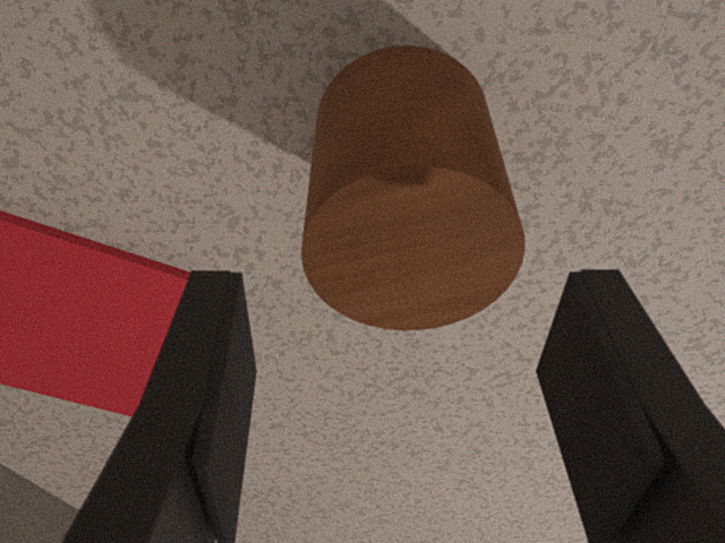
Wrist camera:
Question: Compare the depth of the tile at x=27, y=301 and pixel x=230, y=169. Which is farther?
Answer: tile at x=27, y=301

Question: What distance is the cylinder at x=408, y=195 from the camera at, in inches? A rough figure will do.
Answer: 5

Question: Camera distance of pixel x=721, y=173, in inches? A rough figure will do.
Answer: 7

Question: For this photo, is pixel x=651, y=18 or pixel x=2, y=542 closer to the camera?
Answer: pixel x=651, y=18

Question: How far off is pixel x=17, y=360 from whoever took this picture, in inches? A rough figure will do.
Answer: 9

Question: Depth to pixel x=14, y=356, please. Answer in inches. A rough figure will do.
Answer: 9

